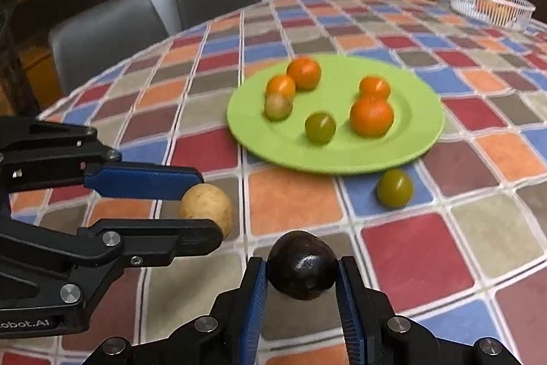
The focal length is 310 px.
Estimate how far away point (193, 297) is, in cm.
18.3
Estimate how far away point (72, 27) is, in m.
0.663
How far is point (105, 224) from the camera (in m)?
0.097
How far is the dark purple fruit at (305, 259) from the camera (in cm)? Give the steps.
Real size ≈ 2.7 cm
Edges: (286, 296), (318, 237)
Apparent size = √((318 − 286)² + (296 − 237)²) = 67 px
Depth = focal length × real size ÷ apparent size = 310 × 2.7 ÷ 67 = 12.5 cm
